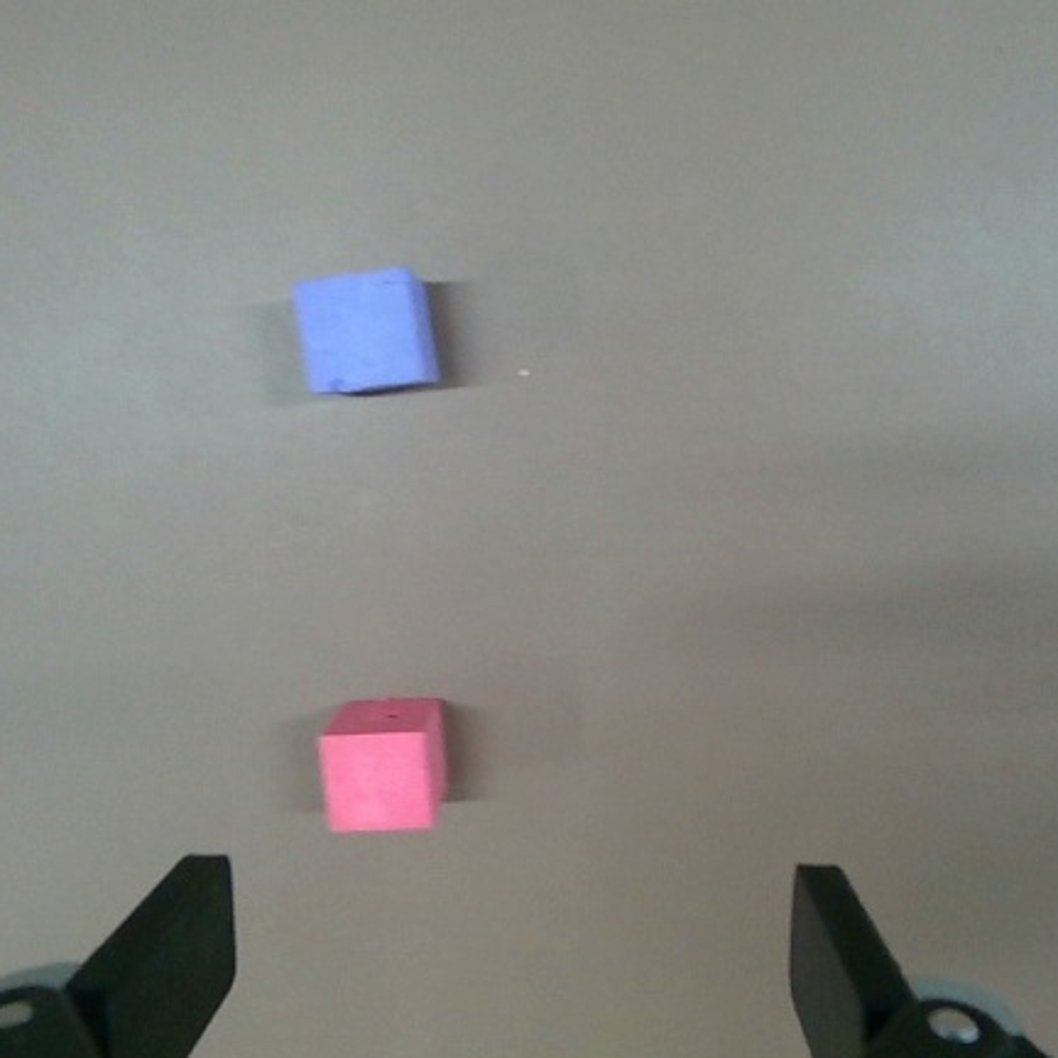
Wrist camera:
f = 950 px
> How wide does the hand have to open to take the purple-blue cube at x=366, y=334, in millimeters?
67 mm.
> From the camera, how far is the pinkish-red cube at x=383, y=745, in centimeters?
53.5 cm.
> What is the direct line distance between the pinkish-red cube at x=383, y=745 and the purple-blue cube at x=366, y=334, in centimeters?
22.6 cm.
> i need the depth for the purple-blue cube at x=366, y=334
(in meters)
0.495 m.
